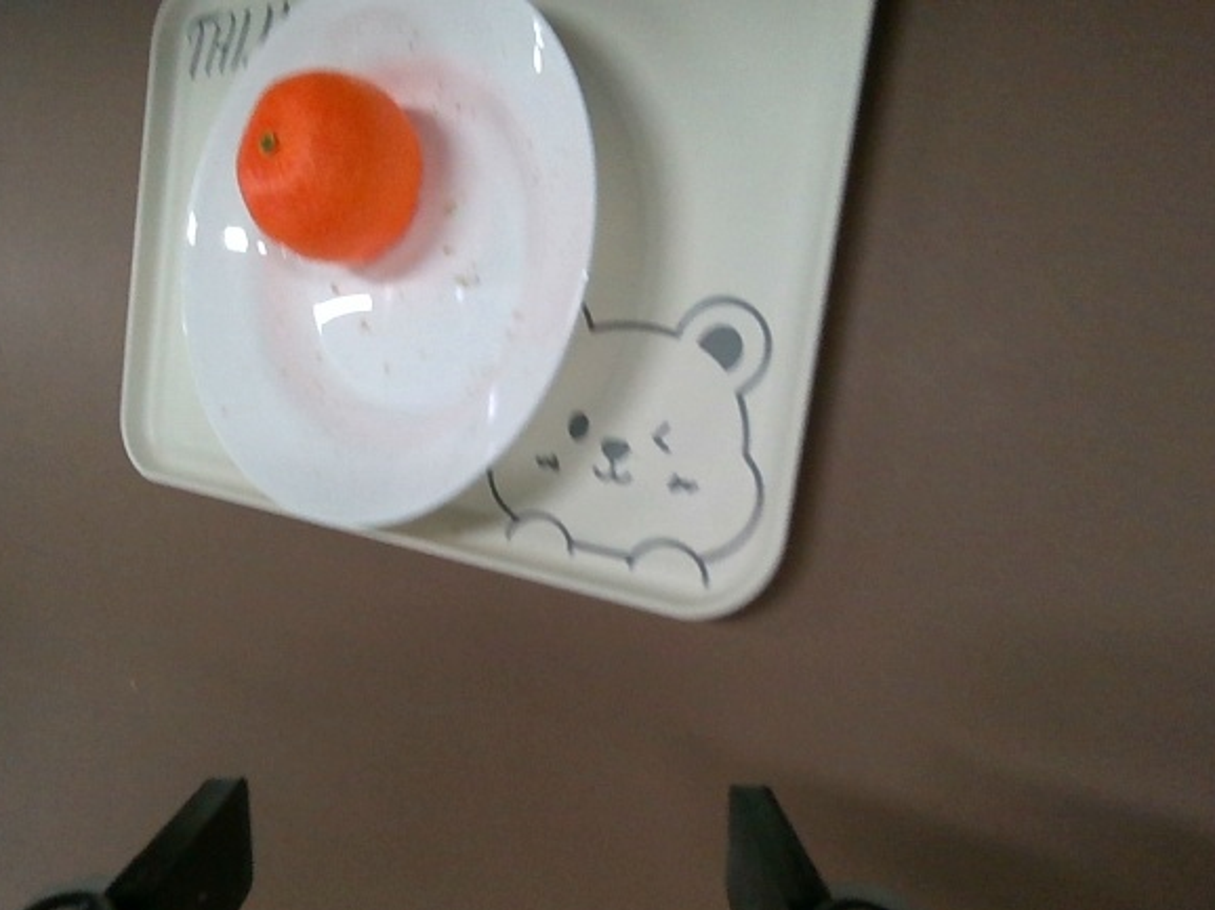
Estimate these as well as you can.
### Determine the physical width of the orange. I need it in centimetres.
About 7.2 cm.

